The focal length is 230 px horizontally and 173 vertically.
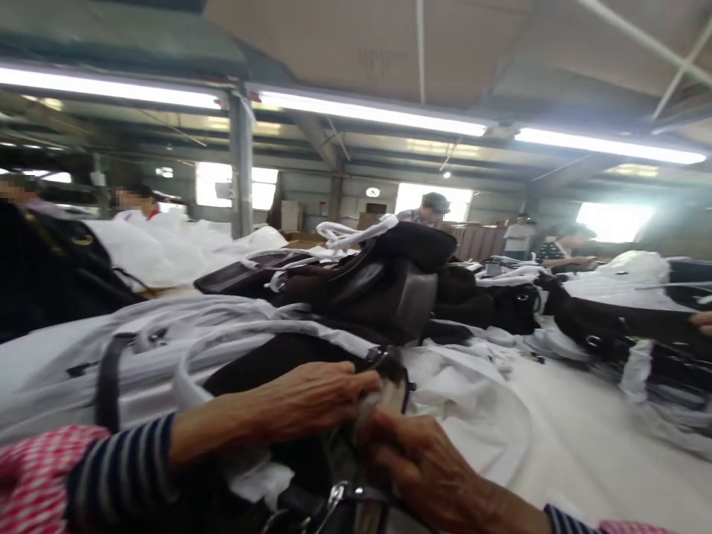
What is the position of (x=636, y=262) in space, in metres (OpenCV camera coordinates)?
(1.113, -0.022, 0.721)

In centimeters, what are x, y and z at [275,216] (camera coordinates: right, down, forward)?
(-215.0, -187.1, 701.4)

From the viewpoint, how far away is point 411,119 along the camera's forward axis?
1.24 m

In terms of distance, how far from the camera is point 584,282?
77.7 cm

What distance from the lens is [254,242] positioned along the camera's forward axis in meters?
1.28

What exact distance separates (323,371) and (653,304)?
37.22 inches

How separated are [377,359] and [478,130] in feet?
4.82

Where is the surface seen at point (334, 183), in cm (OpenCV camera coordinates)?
(-49.1, -288.0, 619.1)

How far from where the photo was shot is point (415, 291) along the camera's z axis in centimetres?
46.3

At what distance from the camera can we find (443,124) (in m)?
1.15

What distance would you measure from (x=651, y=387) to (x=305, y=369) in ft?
2.03

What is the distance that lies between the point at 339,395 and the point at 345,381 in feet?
0.05

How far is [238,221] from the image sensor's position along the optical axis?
51.64 inches

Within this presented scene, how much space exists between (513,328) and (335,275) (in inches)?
22.26

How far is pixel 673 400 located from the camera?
30.7 cm

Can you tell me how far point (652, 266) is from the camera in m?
0.66

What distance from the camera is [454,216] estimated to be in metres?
6.26
